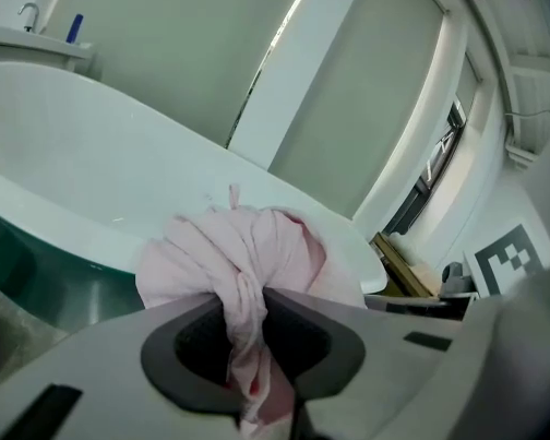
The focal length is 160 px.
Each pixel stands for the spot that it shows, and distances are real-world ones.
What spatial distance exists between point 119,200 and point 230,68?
2.546 ft

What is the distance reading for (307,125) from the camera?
81.7cm

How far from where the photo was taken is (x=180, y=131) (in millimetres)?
521

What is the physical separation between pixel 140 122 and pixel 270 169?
26.46 inches

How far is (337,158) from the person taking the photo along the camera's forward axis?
37.97 inches

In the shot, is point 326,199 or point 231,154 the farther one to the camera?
point 326,199

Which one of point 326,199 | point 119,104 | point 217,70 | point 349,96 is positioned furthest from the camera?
point 326,199

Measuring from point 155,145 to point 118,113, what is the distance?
0.204 m

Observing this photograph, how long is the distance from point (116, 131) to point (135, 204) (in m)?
0.307

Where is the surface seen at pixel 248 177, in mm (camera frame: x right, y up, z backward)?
(-113, 185, -692)

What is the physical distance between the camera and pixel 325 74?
2.265ft

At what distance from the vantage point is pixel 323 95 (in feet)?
2.455

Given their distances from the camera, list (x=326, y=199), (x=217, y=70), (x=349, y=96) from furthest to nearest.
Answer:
(x=326, y=199) → (x=349, y=96) → (x=217, y=70)

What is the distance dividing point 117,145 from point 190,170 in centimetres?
31.3

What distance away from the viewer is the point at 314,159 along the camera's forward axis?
3.070ft

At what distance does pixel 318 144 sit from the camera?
2.923 feet

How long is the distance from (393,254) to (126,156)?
46.72 inches

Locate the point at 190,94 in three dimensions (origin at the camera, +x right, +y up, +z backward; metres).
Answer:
(-0.378, 0.593, -0.589)

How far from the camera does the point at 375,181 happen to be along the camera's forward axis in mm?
1122

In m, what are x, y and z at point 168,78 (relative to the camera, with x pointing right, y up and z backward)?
(-0.473, 0.668, -0.516)

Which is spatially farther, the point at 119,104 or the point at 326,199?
the point at 326,199

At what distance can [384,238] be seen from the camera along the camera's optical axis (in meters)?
0.761

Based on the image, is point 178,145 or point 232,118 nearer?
point 178,145
